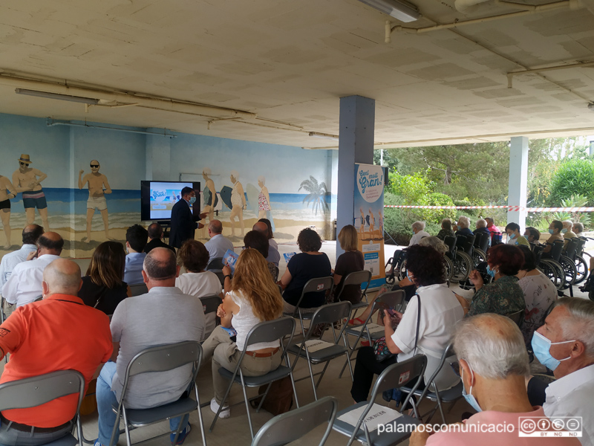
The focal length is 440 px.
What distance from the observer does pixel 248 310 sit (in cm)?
285

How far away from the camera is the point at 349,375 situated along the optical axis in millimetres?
3945

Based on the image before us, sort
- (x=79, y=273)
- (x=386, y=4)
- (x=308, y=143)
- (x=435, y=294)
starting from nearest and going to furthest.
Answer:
(x=79, y=273)
(x=435, y=294)
(x=386, y=4)
(x=308, y=143)

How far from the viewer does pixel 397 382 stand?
2.19 m

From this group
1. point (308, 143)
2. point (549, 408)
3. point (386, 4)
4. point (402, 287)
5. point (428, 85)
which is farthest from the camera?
point (308, 143)

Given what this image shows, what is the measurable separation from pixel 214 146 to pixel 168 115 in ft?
11.5

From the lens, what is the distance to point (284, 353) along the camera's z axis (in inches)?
119

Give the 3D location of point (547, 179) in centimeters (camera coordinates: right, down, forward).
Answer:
(1325, -230, 2333)

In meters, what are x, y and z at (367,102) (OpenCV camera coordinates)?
(1.15, -1.98, 7.25)

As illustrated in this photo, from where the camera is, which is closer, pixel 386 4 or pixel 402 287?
pixel 386 4

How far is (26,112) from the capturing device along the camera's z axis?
30.0ft

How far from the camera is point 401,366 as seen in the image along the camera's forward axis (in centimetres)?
215

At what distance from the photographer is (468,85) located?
6203 mm

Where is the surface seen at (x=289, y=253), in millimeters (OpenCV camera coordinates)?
(-79, 346, 4957)

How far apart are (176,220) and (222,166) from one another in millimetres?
6145

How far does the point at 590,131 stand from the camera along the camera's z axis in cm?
1002

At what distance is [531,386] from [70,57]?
568 cm

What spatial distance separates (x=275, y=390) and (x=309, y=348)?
0.39 meters

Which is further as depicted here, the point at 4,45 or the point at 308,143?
the point at 308,143

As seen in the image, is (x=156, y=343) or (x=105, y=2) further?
(x=105, y=2)

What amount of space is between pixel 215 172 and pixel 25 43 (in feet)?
26.4

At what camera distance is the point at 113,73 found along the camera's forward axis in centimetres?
597

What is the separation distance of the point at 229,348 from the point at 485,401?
1.87 meters
